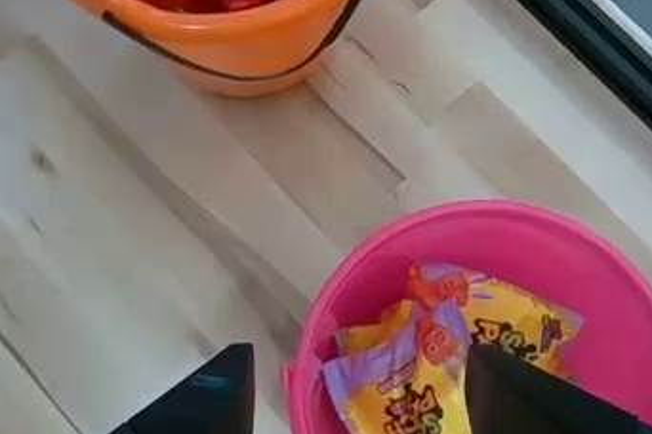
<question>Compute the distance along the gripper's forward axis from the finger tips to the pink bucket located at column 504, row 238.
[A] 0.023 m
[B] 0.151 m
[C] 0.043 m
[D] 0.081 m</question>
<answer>[B] 0.151 m</answer>
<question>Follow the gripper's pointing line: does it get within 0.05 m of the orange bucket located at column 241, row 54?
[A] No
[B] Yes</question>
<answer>[A] No</answer>
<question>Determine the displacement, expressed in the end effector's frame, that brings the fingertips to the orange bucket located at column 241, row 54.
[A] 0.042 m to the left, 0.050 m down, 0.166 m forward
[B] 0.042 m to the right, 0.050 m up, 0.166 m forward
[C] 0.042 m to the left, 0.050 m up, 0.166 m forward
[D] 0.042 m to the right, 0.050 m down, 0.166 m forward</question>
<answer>[C] 0.042 m to the left, 0.050 m up, 0.166 m forward</answer>
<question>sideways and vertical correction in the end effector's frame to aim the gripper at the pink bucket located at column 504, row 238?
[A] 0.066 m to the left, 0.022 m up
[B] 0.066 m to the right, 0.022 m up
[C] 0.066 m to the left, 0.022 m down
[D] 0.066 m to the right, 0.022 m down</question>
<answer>[D] 0.066 m to the right, 0.022 m down</answer>
